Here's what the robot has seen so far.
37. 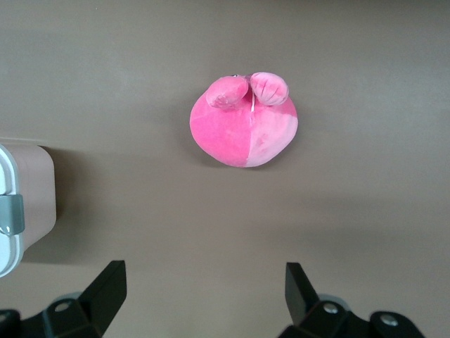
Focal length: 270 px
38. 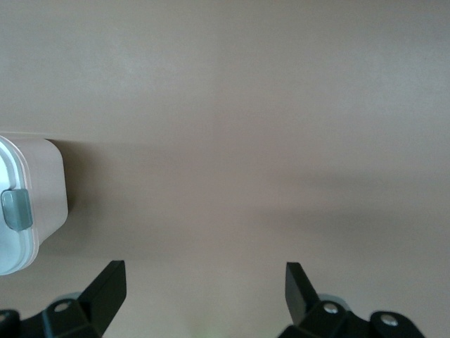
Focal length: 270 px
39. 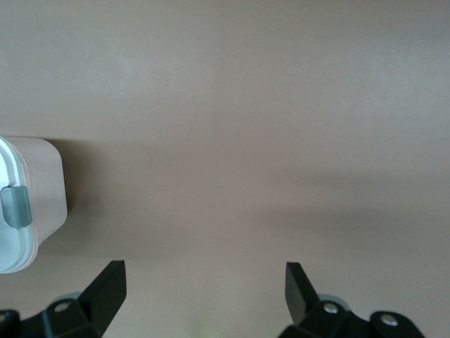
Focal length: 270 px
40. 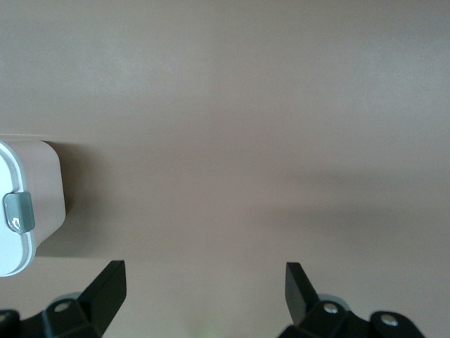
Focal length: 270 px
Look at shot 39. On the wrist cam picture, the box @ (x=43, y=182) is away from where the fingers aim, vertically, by 0.1 centimeters up.
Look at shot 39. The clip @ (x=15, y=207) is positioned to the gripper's left.
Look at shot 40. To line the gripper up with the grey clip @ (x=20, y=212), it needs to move 30.7 centimeters to the left.
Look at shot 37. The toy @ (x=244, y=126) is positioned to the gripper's right.
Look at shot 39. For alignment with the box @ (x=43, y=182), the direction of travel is left.
